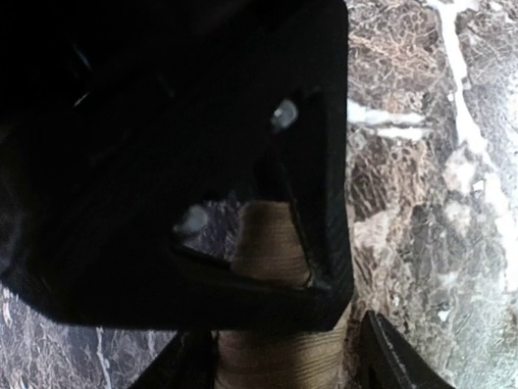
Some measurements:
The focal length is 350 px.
**Question:** Am I, at my fingertips, closer than 3 cm to the tan-brown sock? Reply YES or NO.
**Answer:** YES.

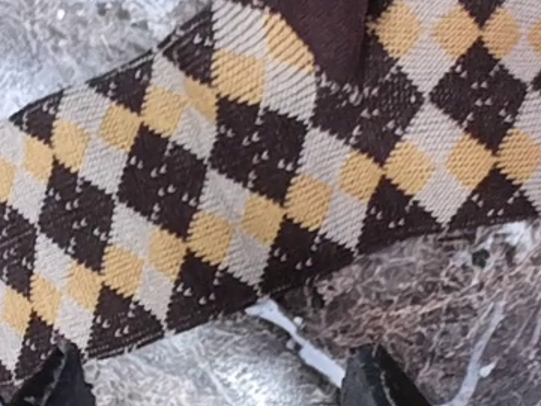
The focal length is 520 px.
**Question:** Am I, at my fingertips, closer than 3.9 cm to the sock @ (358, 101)? Reply YES or NO.
**Answer:** NO.

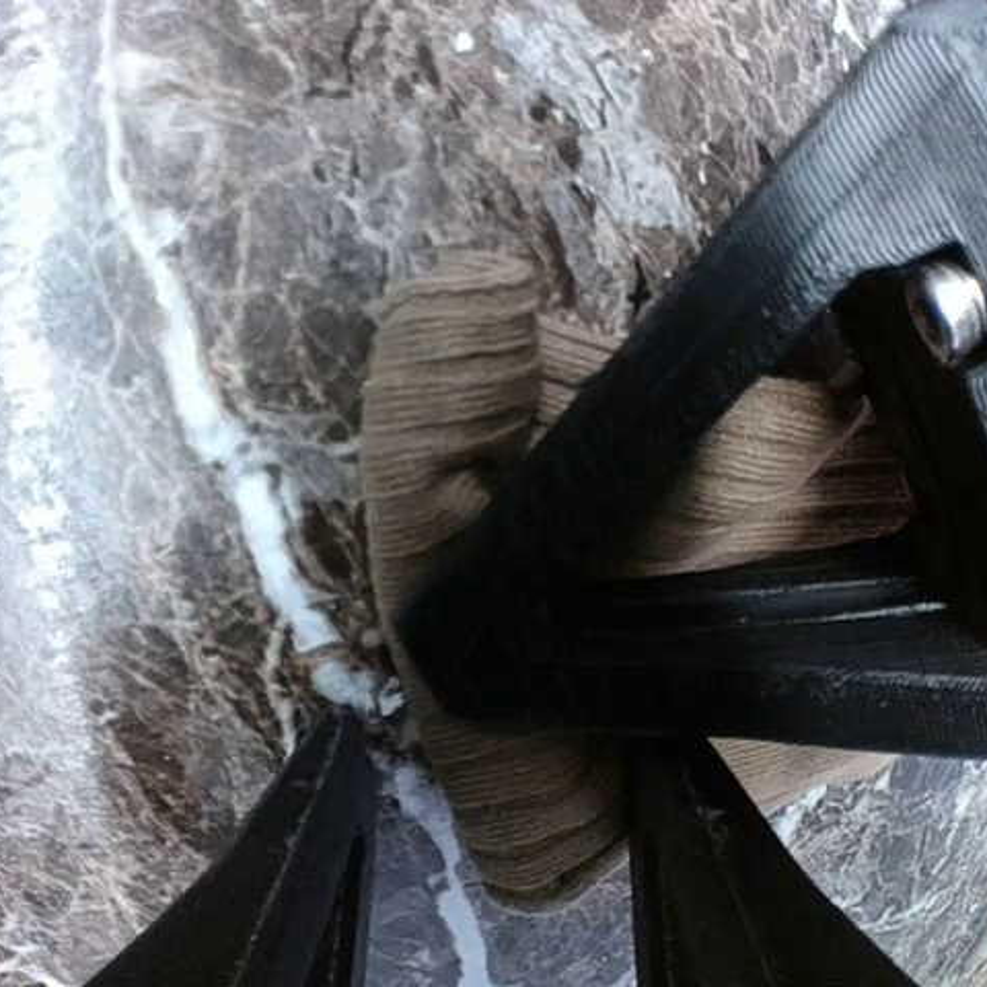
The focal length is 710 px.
**Question:** Am I, at my fingertips, closer than 2 cm to the fabric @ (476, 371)? Reply YES or NO.
**Answer:** NO.

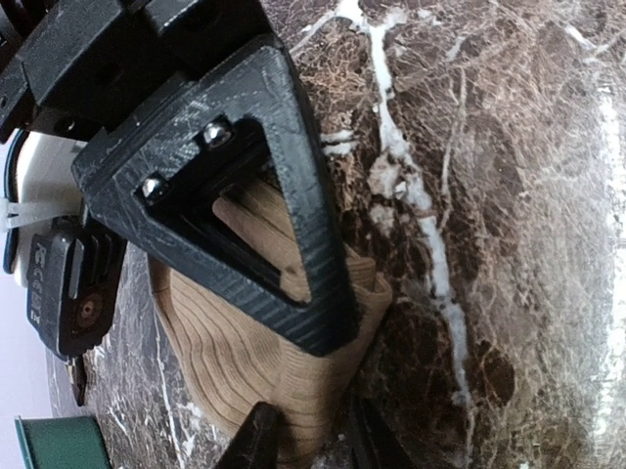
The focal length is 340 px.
**Question:** Am I, at my fingertips, closer than 7 cm to the fabric @ (238, 365)? Reply YES or NO.
**Answer:** YES.

